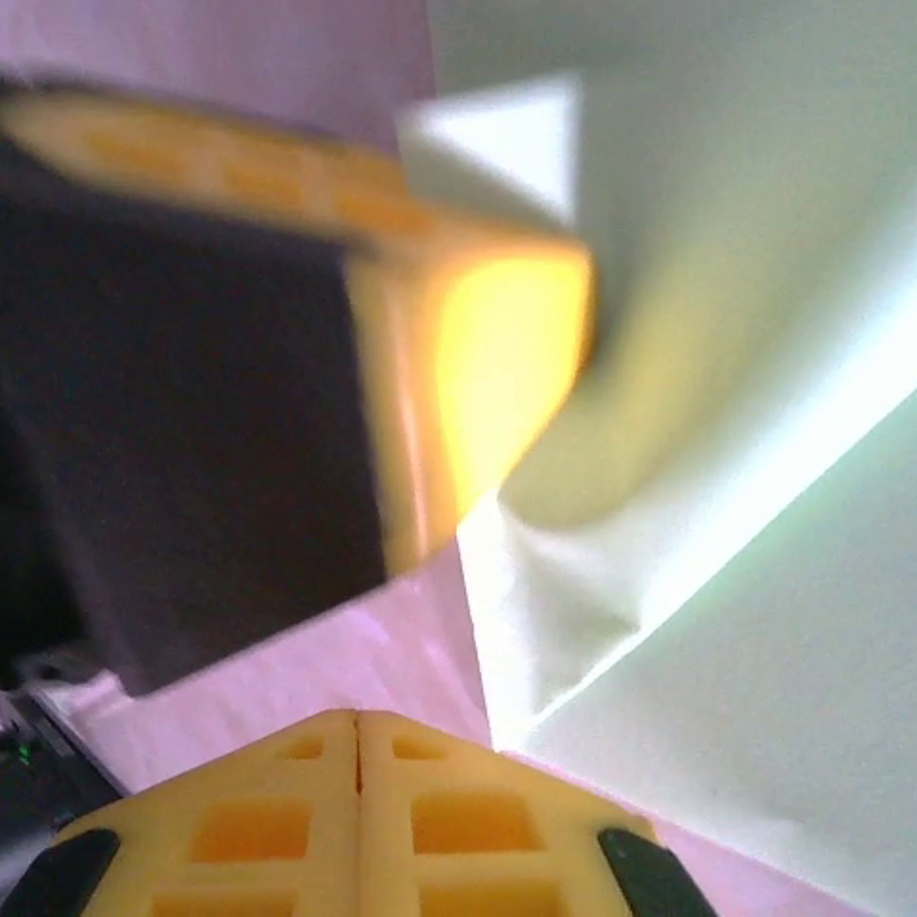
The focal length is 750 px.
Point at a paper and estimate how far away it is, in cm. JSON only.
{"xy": [767, 180], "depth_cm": 7.4}
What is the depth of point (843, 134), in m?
0.068
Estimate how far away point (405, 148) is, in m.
0.091
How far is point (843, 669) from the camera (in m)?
0.078
